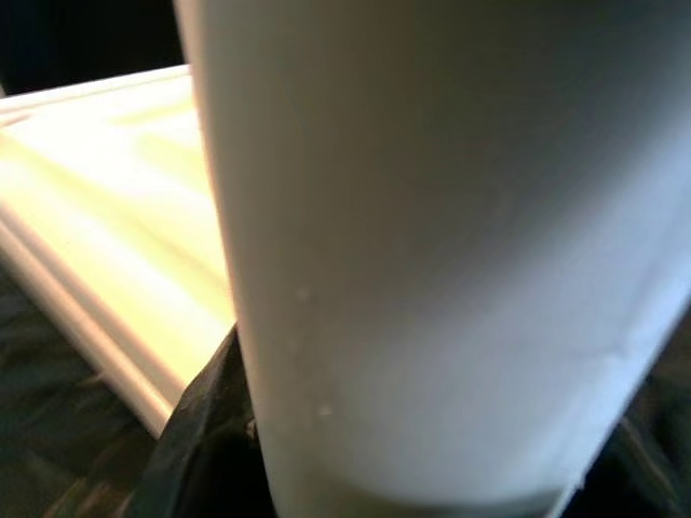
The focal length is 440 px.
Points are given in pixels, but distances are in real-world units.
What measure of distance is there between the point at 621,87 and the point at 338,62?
2.8 cm

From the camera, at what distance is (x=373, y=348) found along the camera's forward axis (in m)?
0.06

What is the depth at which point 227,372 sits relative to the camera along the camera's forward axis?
6.7 centimetres

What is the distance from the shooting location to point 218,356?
0.232ft

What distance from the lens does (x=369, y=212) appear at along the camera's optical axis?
0.05 metres

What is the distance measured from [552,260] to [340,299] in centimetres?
2.5

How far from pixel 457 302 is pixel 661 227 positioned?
2.9 cm

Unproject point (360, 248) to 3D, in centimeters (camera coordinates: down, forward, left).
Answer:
(0.0, 5.0, -0.2)

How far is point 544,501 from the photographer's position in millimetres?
62

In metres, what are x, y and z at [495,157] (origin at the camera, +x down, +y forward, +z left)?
(-0.010, 0.044, -0.015)

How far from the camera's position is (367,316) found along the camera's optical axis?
0.05 meters

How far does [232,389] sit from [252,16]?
5.0 centimetres

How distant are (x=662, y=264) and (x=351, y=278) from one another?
47mm

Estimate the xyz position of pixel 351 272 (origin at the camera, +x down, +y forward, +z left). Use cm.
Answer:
(0.2, 5.2, -0.1)

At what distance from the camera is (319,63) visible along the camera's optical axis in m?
0.04

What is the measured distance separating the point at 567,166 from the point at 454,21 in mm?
19

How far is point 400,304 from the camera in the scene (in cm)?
5.2

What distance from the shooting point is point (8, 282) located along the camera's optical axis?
0.629ft
